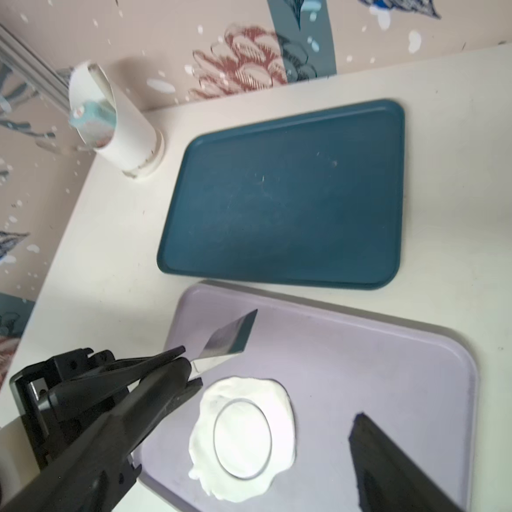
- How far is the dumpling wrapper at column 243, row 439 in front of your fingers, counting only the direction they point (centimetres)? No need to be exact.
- 18 cm
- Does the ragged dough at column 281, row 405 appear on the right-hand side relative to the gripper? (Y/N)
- Y
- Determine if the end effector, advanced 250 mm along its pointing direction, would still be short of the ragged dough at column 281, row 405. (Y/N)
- N
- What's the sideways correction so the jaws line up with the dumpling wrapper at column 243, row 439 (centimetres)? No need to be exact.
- Right by 1 cm
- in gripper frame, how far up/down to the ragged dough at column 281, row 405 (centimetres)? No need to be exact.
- Down by 22 cm
